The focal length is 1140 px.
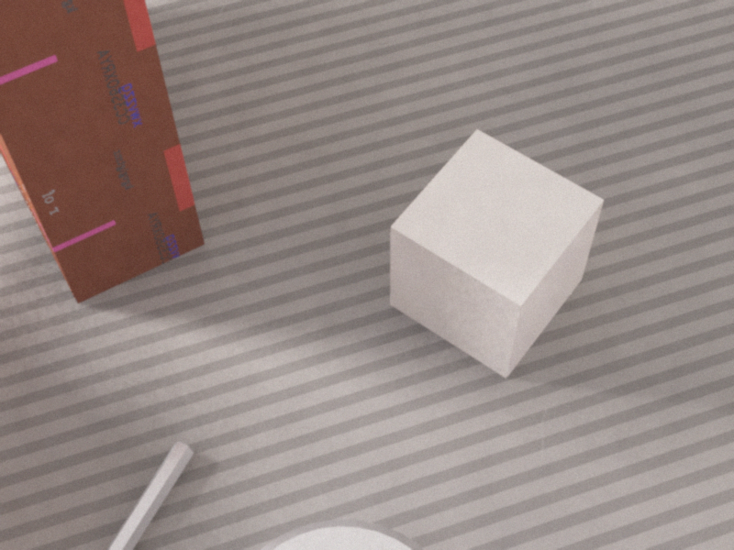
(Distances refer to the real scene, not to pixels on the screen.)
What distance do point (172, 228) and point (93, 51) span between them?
11.2cm

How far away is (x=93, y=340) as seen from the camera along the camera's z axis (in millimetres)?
471

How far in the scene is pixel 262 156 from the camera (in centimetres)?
52.0

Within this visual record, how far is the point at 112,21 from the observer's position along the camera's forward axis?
371 millimetres

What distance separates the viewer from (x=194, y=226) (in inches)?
18.92

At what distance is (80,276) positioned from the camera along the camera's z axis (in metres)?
0.466

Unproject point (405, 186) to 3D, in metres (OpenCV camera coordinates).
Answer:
(0.017, -0.040, 0.510)

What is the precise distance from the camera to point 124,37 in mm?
379

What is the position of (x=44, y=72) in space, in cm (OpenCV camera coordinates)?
(-10.5, -6.6, 37.3)

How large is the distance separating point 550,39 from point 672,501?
9.32 inches

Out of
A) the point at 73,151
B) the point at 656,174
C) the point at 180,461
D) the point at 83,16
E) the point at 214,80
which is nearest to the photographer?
the point at 83,16

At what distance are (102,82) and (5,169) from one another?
0.491 ft

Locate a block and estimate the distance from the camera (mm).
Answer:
[491, 250], 423 mm

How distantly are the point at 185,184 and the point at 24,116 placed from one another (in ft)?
0.283

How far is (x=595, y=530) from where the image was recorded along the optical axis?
1.398ft

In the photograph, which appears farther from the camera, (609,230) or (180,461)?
(609,230)

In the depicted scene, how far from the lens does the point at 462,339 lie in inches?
18.08

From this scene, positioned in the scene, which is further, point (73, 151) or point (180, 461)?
point (180, 461)
